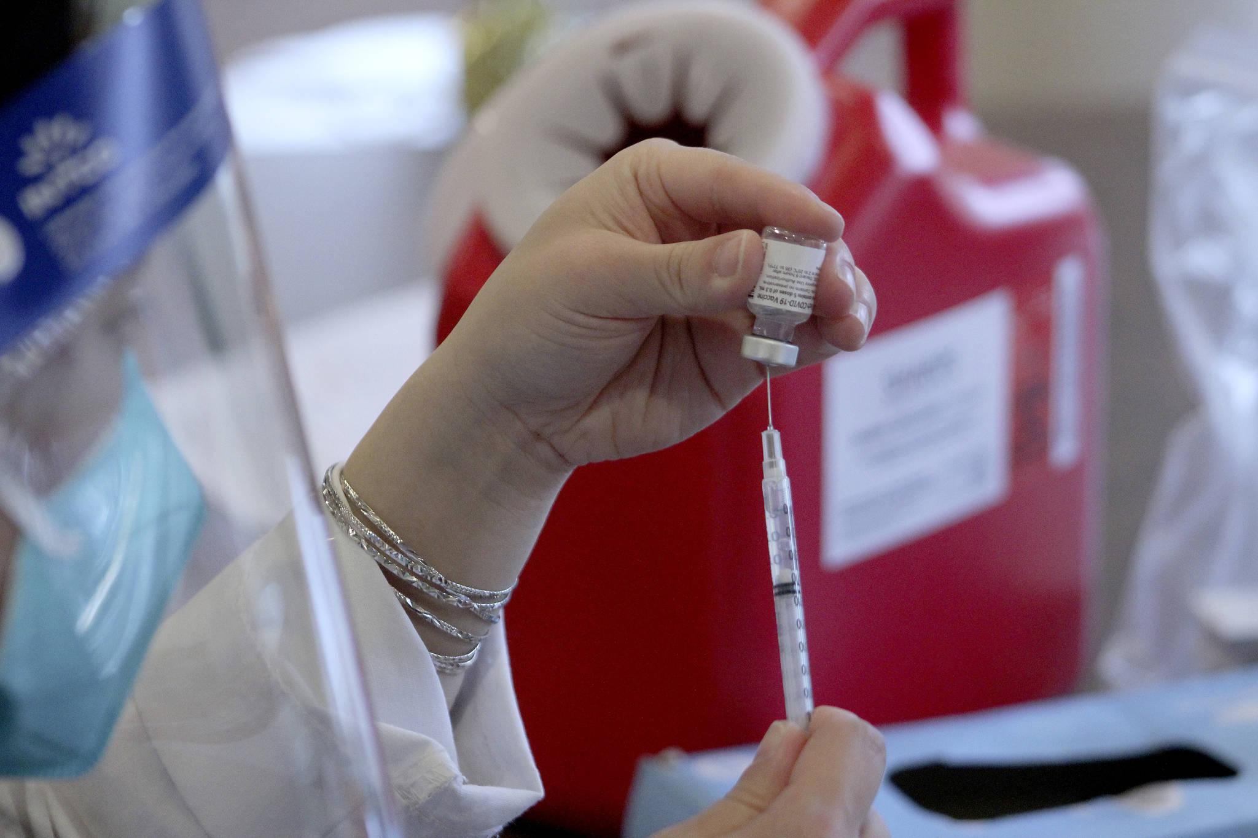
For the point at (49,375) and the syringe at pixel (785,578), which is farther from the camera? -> the syringe at pixel (785,578)
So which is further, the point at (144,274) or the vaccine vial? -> the vaccine vial
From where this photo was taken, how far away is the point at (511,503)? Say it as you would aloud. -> fifty-seven centimetres
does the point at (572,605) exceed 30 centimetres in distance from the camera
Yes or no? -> yes
